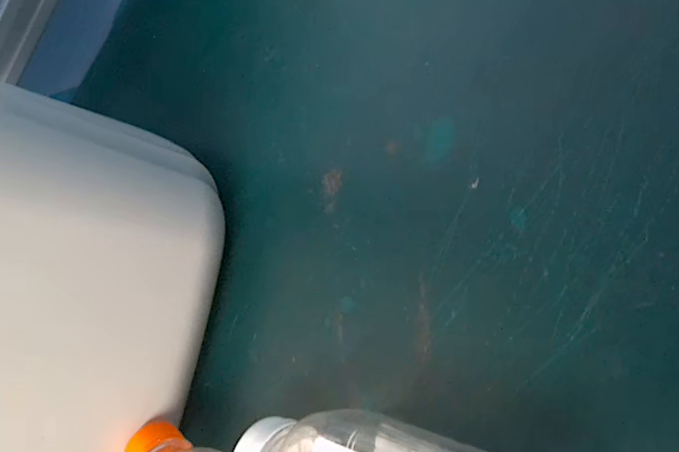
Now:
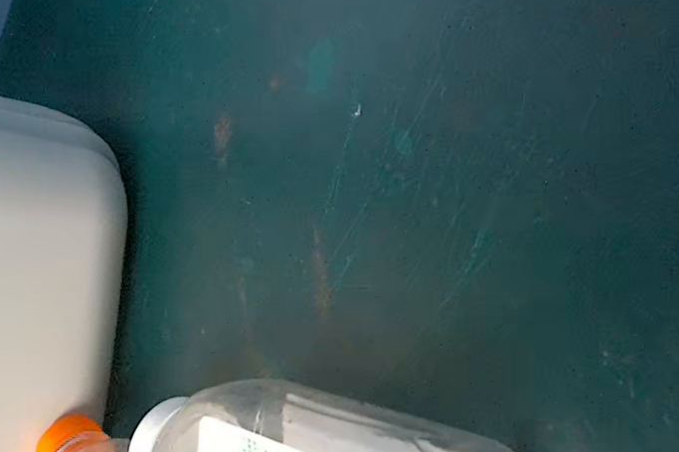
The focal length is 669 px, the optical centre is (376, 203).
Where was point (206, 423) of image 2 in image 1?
[319, 444]
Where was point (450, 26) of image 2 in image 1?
[573, 126]
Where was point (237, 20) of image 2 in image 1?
[357, 84]
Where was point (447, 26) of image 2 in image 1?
[570, 125]
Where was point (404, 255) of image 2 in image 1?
[510, 317]
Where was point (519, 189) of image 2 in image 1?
[629, 275]
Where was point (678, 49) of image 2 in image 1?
out of view
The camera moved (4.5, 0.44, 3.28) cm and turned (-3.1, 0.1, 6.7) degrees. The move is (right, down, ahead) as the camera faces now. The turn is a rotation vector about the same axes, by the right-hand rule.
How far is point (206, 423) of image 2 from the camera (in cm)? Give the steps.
Match in image 1: (319, 444)
Lens distortion: small, but non-square pixels can throw off triangulation
Depth ≈ 22.4 cm
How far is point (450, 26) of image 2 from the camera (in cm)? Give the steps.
Match in image 1: (573, 126)
Lens distortion: small, but non-square pixels can throw off triangulation
Depth ≈ 21.5 cm
